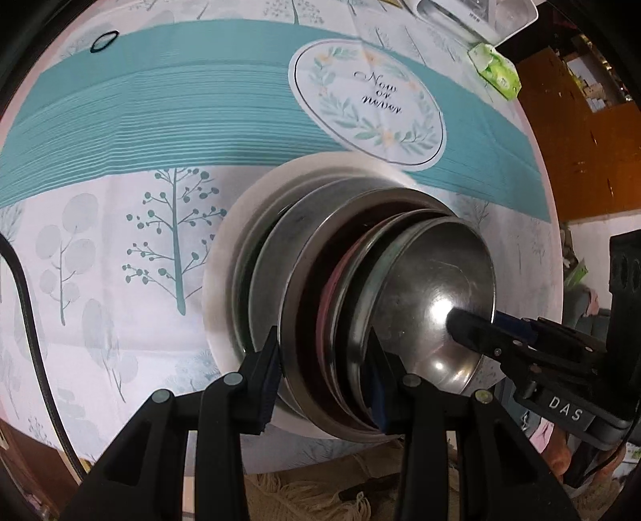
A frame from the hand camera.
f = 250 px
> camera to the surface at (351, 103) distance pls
20.0 centimeters
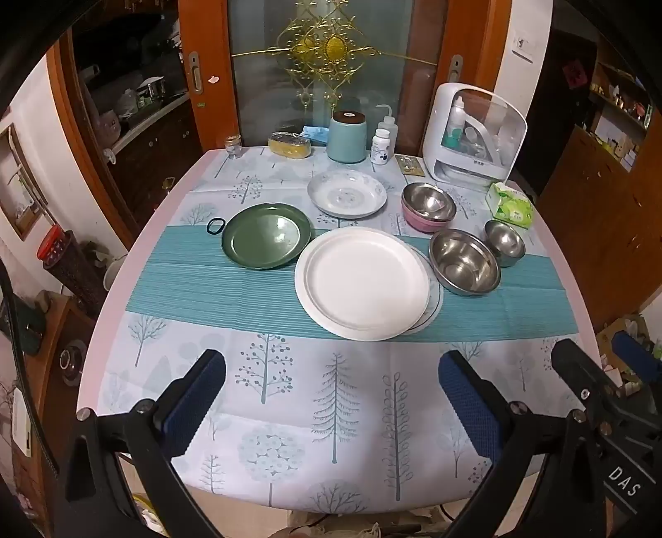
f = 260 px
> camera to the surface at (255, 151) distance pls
69.9 centimeters
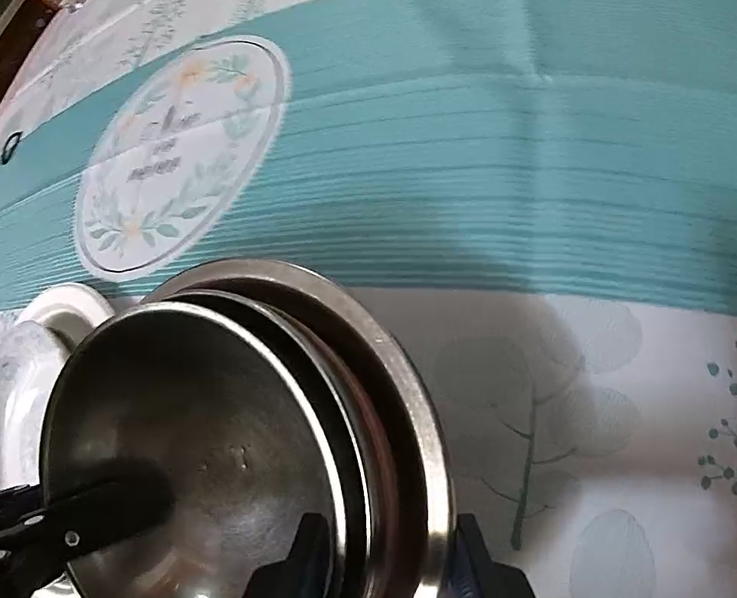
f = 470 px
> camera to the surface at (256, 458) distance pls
13.8 centimeters
